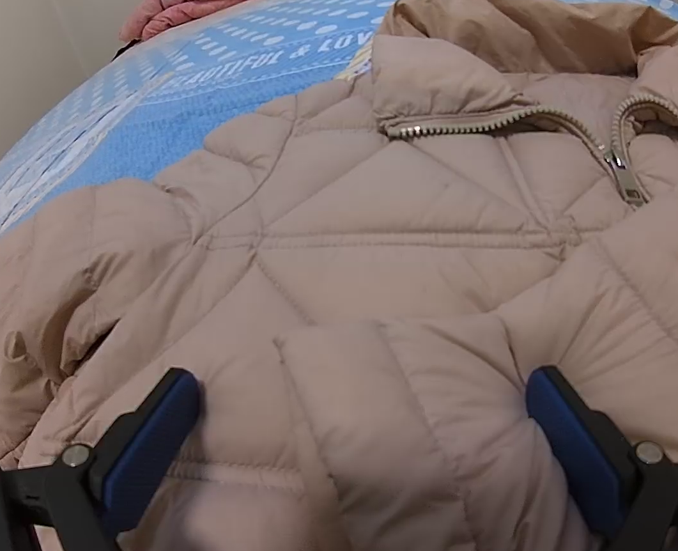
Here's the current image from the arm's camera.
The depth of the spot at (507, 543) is 2.5 inches.
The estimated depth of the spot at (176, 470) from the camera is 3.5 inches.
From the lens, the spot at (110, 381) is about 4.3 inches away.
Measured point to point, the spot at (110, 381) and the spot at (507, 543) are 4.8 inches apart.
